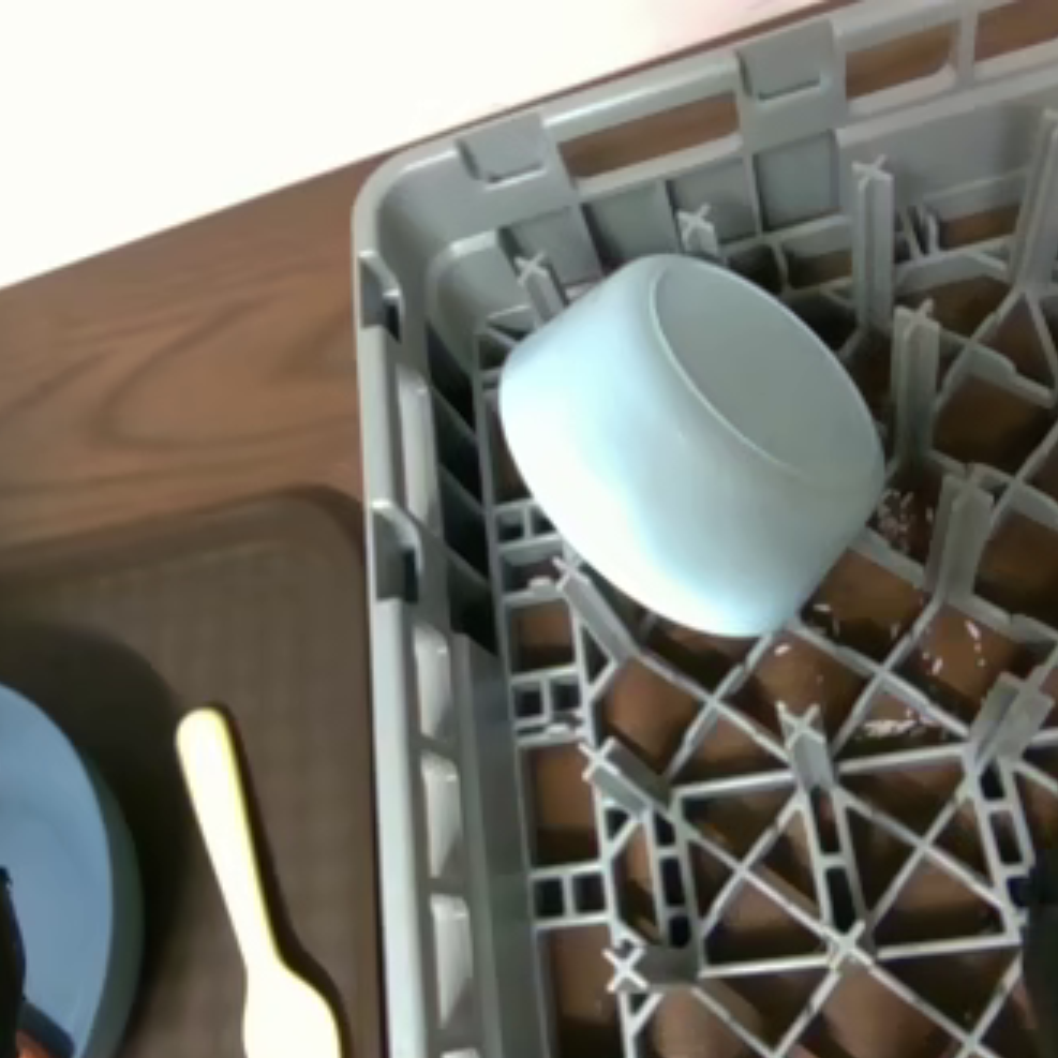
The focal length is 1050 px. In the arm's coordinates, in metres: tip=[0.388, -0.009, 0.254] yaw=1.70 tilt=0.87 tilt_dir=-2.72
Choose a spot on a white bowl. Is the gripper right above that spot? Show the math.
White bowl: at (705, 435)
Spot straight below the gripper: (770, 996)
Offset right in the image ≈ 0.005 m, ignoring height (the point only appears left of the landing spot because of the viewpoint)
Offset up in the image ≈ 0.139 m
Image right, in the arm's axes = (cos(yaw), sin(yaw)) = (cos(1.70), sin(1.70)) = (-0.129, 0.992)
Image up, in the arm's axes = (-sin(yaw), cos(yaw)) = (-0.992, -0.129)
Move = offset right * image right + offset up * image up = 0.005 * (-0.129, 0.992) + 0.139 * (-0.992, -0.129) = (-0.139, -0.013) m
Goal = tip + move = (0.388, -0.009) + (-0.139, -0.013) = (0.249, -0.022) m
Length of the move = sqrt((-0.139)^2 + (-0.013)^2) = 0.140 m
Lined up (within 0.02 m)? 0.140 >= 0.02, so no
